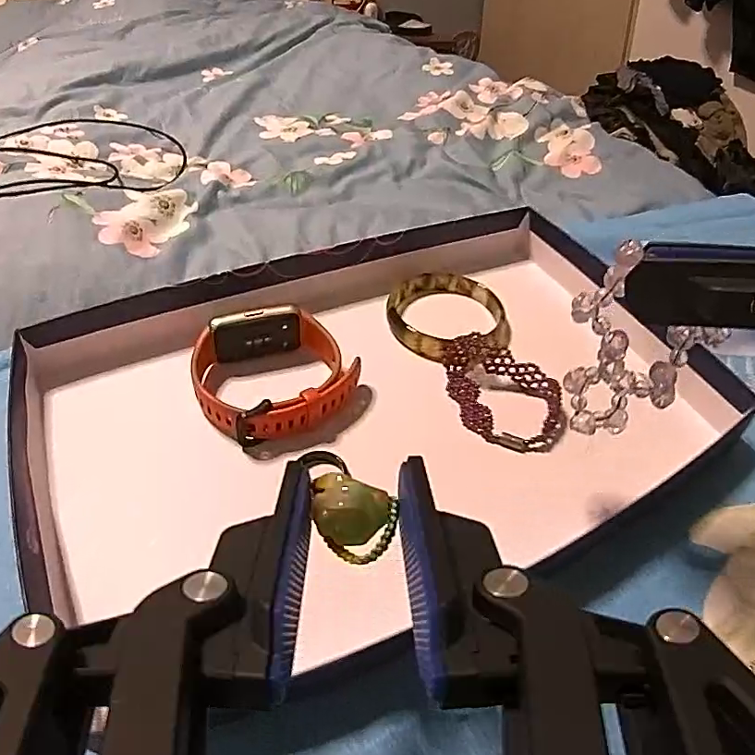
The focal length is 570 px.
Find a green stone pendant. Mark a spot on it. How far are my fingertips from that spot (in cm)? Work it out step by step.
Where the fingertips would meet: at (351, 479), depth ≈ 13.1 cm
Green stone pendant: at (350, 510), depth ≈ 11.5 cm
Forward = object depth − fingertip depth = 11.5 − 13.1 = -1.6 cm
Right of the fingertips ≈ 0.0 cm
Down from the fingertips ≈ 0.3 cm
Straight-line distance = √(forward² + right² + down²) = √((-1.6)² + 0.0² + 0.3²) = 1.6 cm
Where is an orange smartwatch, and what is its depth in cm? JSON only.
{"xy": [263, 331], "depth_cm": 25.7}
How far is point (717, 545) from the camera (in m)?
0.189
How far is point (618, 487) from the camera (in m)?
0.215
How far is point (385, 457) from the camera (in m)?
0.226
